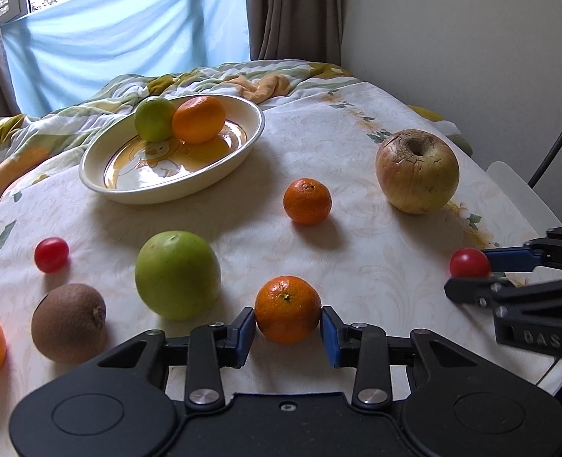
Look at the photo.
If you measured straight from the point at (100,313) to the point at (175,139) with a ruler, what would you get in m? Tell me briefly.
Around 0.214m, point to point.
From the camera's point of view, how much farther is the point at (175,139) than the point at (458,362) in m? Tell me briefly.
Roughly 0.223m.
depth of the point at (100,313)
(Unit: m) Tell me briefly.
Roughly 0.141m from the viewpoint.
